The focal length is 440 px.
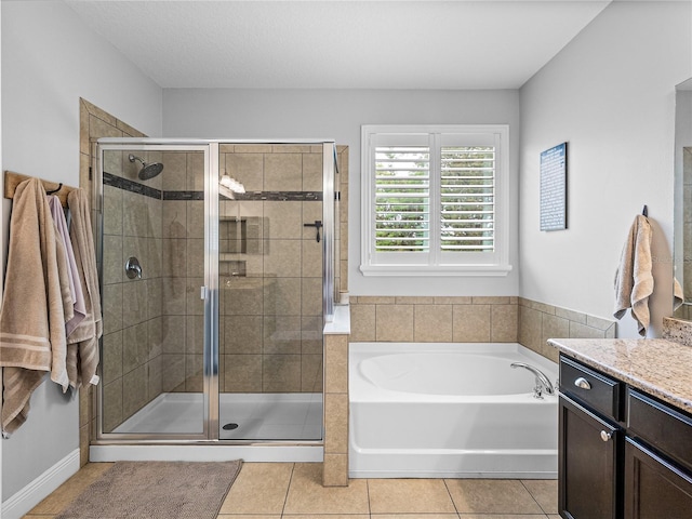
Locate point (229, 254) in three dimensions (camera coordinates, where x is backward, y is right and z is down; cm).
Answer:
(-259, -68, -3)

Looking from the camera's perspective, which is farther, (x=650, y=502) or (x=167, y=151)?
(x=167, y=151)

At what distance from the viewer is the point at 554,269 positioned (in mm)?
2965

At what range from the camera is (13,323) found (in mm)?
1893

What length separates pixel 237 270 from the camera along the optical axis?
2.60 meters

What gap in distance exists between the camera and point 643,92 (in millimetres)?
2094

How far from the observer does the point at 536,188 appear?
3.18 metres

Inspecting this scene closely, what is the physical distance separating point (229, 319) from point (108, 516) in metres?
1.08

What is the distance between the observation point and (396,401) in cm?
243

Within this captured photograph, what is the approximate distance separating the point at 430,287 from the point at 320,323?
1.23m

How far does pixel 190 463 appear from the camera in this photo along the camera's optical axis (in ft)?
8.40

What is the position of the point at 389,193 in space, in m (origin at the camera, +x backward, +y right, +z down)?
(-3.48, 0.34, -0.52)

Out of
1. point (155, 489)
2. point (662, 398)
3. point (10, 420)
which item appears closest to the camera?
point (662, 398)

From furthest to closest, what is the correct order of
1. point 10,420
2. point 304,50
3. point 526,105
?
point 526,105, point 304,50, point 10,420

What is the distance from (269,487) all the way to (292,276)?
1133 millimetres

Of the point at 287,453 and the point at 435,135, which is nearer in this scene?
the point at 287,453

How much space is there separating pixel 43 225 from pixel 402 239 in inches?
91.9

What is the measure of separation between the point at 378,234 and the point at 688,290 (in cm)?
205

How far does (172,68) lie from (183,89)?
0.38 metres

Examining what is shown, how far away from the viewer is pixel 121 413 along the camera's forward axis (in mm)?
2643

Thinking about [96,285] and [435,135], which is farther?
[435,135]

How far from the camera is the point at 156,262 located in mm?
2615

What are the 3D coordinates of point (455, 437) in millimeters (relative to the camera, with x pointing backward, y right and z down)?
(-2428, 601, 973)
